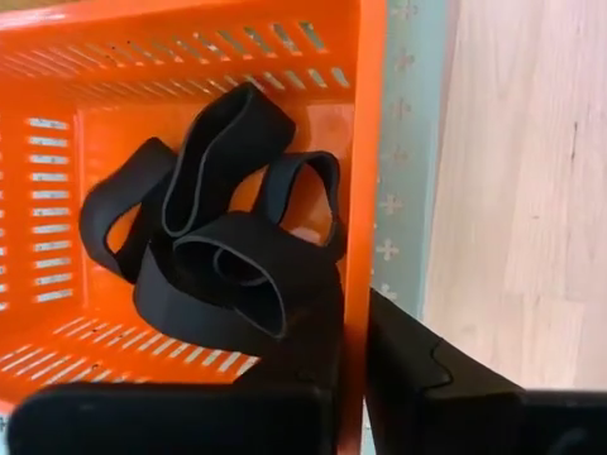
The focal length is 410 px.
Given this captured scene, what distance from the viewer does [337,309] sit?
8.8cm

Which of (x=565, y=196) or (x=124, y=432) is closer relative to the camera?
(x=124, y=432)

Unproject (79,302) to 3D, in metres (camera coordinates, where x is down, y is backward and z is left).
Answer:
(0.043, -0.234, 0.129)

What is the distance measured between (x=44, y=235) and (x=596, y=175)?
32.5 centimetres

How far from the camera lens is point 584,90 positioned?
25.2 cm

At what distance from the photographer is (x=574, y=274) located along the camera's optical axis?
0.25 metres

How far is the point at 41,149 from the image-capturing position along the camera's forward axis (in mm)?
218

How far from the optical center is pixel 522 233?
263mm

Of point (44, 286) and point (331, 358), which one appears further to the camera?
point (44, 286)

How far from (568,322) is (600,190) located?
85mm

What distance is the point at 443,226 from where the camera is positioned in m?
0.28

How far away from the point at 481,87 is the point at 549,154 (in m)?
0.06

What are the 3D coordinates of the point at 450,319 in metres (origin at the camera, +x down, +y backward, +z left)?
(0.062, -0.276, -0.100)

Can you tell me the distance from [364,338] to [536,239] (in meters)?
0.23

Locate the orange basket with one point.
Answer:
(13, 139)

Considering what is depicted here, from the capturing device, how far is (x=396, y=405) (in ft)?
0.23

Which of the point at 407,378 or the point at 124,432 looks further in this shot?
the point at 407,378

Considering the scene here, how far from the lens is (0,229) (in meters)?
0.20
